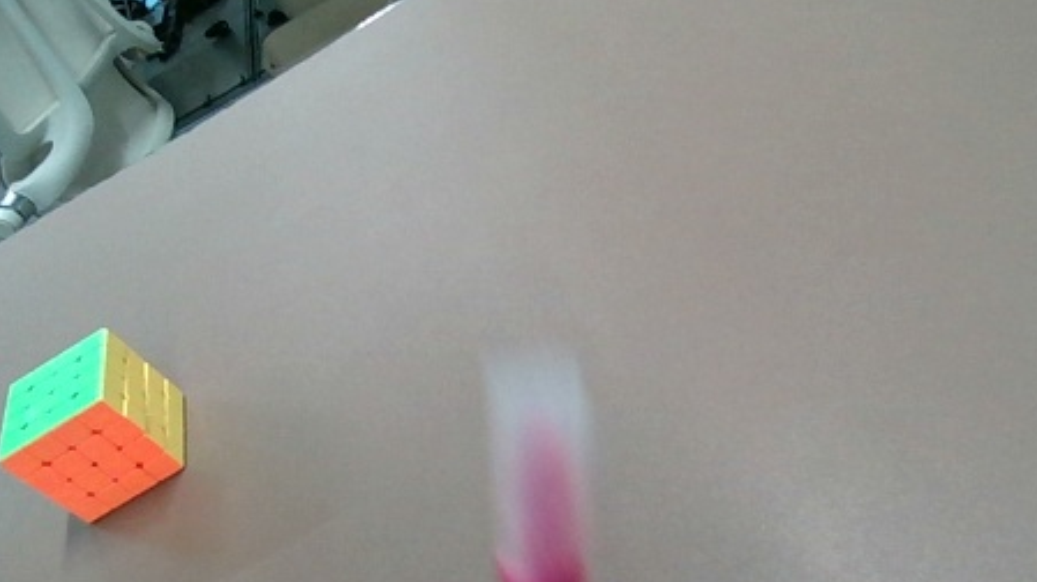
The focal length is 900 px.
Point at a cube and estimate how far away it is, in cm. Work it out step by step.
Position in the image: (95, 419)
Opposite edges: (15, 474), (170, 382)
Span in the image = sqrt((170 - 15)**2 + (474 - 382)**2) = 180 px
Actual span ~ 8.7 cm
Distance from the camera = focal length * actual span / span in the image = 900 * 8.7 / 180 = 43.5 cm
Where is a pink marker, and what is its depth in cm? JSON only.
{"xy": [536, 400], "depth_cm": 38.8}
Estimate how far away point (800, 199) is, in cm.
40.1
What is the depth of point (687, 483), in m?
0.331
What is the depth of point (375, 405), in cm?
42.8
